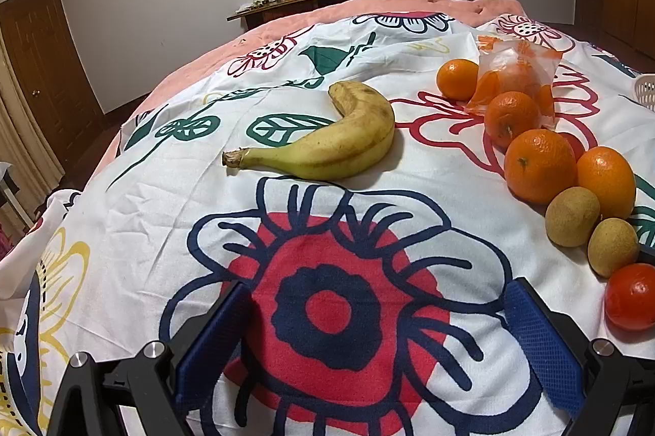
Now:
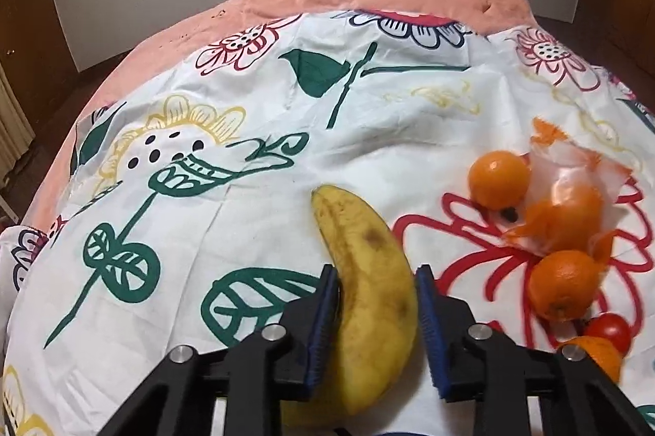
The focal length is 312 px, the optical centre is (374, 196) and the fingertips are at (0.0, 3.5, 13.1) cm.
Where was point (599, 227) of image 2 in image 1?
[533, 82]
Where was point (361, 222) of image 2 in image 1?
[361, 86]
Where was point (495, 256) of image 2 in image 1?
[459, 117]
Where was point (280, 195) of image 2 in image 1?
[305, 91]
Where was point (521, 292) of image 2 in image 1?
[483, 136]
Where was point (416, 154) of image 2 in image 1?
[400, 77]
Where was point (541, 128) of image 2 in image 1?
[485, 40]
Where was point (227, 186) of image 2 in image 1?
[268, 90]
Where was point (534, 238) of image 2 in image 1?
[486, 100]
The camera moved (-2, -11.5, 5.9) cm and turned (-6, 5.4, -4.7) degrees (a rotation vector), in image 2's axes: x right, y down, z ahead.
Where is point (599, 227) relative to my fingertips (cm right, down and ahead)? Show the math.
Match in image 1: (533, 82)
Lens distortion: too large to triangulate
Depth by eye ≈ 14.3 cm
Right of the camera ≈ 12.8 cm
Down from the camera ≈ 1.8 cm
Offset = (right, down, depth) − fingertips = (12.8, 1.8, 14.3) − (0.0, 3.5, 13.1) = (12.8, -1.7, 1.2) cm
Is that point where the fingertips would close? no
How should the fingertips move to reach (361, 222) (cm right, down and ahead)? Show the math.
Match in image 1: (361, 86)
Lens distortion: small
Without the rotation = (361, 86) rotated by (6, -5.4, 4.7) degrees = (341, 45)
Parallax in y = 45 − 222 = -177 px
Pixels from centre = 45 − 196 = -151 px
Depth = (focal length × move down − pixels from centre × move ahead) ÷ parallax = (312 × (-11.5) − (-151) × 5.9) ÷ (-177) = (-3588 − (-890.9)) ÷ (-177) = -2697.1 ÷ (-177) = 15.2 cm
Right of the camera = (x − centre x) × depth ÷ focal length = (361 − 374) × 15.2 ÷ 312 = -0.6 cm
Down from the camera = (y − centre y) × depth ÷ focal length = (222 − 196) × 15.2 ÷ 312 = 1.3 cm
Offset = (right, down, depth) − fingertips = (-0.6, 1.3, 15.2) − (0.0, 3.5, 13.1) = (-0.6, -2.2, 2.1) cm
Is that point where the fingertips would close? no
